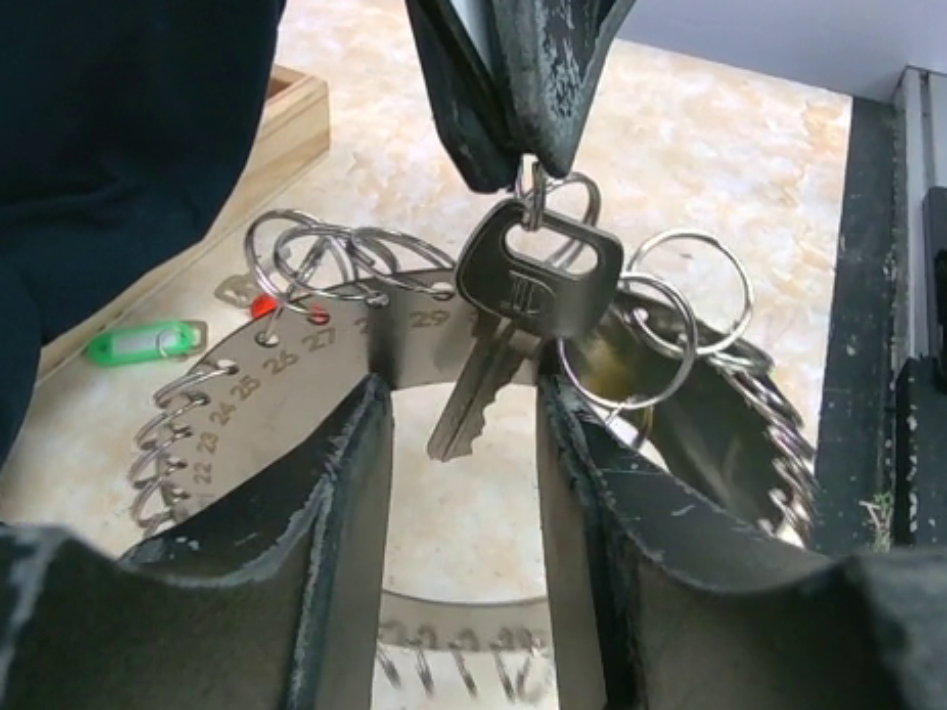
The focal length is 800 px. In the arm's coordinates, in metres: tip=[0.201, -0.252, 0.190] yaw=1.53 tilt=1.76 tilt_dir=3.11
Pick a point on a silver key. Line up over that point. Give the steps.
Silver key: at (516, 295)
Spot straight below the gripper: (465, 396)
Gap right in the image ≈ 0.008 m
Gap up in the image ≈ -0.006 m (measured in the arm's xy plane; from this camera angle, the point appears above the landing spot)
Image right, in the arm's axes = (cos(yaw), sin(yaw)) = (cos(1.53), sin(1.53)) = (0.041, 0.999)
Image up, in the arm's axes = (-sin(yaw), cos(yaw)) = (-0.999, 0.041)
Move = gap right · image right + gap up · image up = 0.008 · (0.041, 0.999) + (-0.006) · (-0.999, 0.041) = (0.006, 0.008) m
Goal = tip + move = (0.201, -0.252) + (0.006, 0.008) = (0.207, -0.244) m
Distance to move = √(0.006² + 0.008²) = 0.010 m
Lined up to begin with (within 0.02 m)? 0.010 < 0.02, so yes
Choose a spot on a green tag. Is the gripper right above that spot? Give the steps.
Green tag: at (146, 342)
Spot straight below the gripper: (465, 396)
Gap right in the image ≈ -0.153 m
Gap up in the image ≈ 0.179 m
Image right, in the arm's axes = (cos(yaw), sin(yaw)) = (cos(1.53), sin(1.53)) = (0.041, 0.999)
Image up, in the arm's axes = (-sin(yaw), cos(yaw)) = (-0.999, 0.041)
Move = gap right · image right + gap up · image up = -0.153 · (0.041, 0.999) + 0.179 · (-0.999, 0.041) = (-0.185, -0.146) m
Goal = tip + move = (0.201, -0.252) + (-0.185, -0.146) = (0.016, -0.398) m
Distance to move = √((-0.185)² + (-0.146)²) = 0.236 m
Lined up (within 0.02 m)? 0.236 ≥ 0.02, so no
